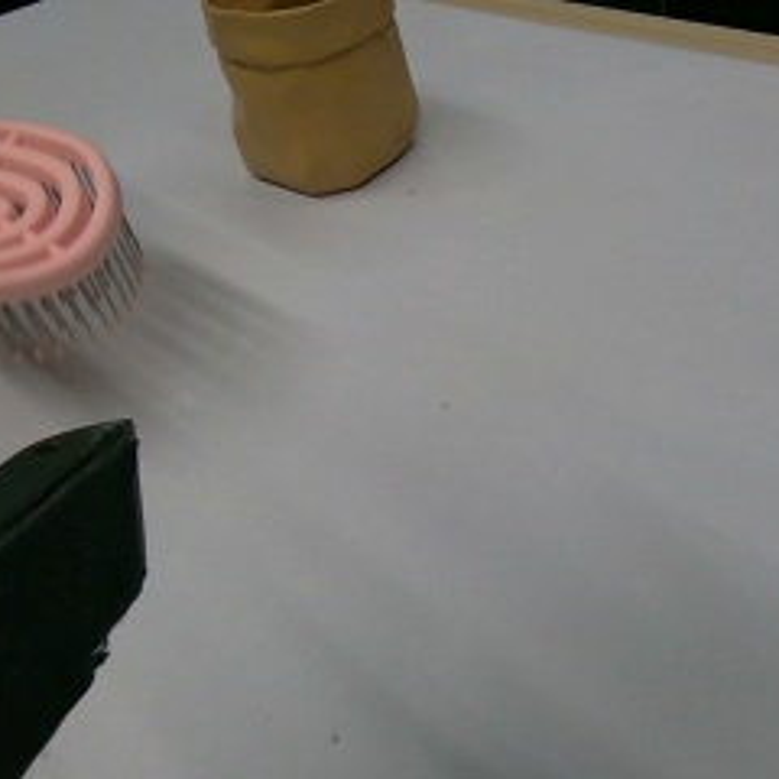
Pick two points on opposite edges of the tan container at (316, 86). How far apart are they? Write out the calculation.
Real size ~ 7.5 cm
Edge pixels: (232, 106), (405, 64)
Size in the image = sqrt((405 - 232)**2 + (106 - 64)**2) = 178 px
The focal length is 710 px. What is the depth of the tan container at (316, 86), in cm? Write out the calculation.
Distance from the camera = focal length * real size / size in the image = 710 * 7.5 / 178 = 29.9 cm
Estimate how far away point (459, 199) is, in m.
0.297
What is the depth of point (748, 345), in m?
0.222
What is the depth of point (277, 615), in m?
0.175
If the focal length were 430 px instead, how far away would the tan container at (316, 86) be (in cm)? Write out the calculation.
Distance from the camera = focal length * real size / size in the image = 430 * 7.5 / 178 = 18.1 cm
